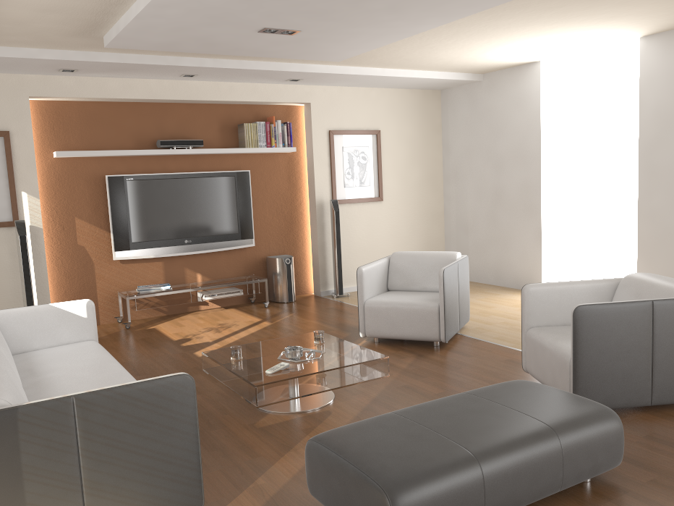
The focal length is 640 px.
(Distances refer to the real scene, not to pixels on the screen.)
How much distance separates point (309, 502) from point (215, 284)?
435 centimetres

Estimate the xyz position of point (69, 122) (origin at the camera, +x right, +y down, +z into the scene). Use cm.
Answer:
(-269, -131, 649)

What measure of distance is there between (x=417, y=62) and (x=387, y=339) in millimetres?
3077

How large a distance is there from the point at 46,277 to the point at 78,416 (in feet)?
14.1

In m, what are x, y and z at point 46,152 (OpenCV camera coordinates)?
(-2.88, -1.00, 6.40)

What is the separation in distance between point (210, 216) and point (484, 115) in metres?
3.54

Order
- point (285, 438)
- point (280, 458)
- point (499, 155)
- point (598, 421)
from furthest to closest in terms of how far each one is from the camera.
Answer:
point (499, 155), point (285, 438), point (280, 458), point (598, 421)

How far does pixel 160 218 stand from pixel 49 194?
1.10 m

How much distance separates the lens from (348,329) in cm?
605

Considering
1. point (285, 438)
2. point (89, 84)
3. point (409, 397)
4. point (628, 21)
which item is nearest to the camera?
point (285, 438)

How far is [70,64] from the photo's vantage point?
5.65m

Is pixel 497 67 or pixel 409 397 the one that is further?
pixel 497 67

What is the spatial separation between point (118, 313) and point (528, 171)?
4.82 meters

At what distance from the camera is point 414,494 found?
2.26m

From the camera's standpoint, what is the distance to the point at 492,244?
7.96m

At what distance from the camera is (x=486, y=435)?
259 centimetres

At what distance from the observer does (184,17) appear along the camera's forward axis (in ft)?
14.0

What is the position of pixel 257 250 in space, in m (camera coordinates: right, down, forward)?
(-0.95, -0.02, 7.63)

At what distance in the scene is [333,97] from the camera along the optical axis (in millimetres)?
7716

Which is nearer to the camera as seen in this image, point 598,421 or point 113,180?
point 598,421

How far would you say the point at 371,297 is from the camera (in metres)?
5.56

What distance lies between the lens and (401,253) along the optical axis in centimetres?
594
